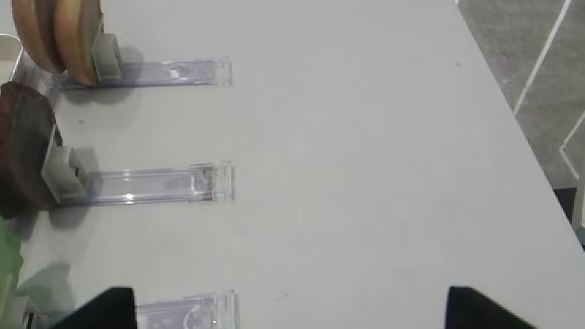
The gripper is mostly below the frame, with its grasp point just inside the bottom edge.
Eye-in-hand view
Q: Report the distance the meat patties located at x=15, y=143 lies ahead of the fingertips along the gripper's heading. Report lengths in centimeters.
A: Roughly 18.0 centimeters
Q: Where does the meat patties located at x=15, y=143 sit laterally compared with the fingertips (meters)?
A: Left: 0.160 meters
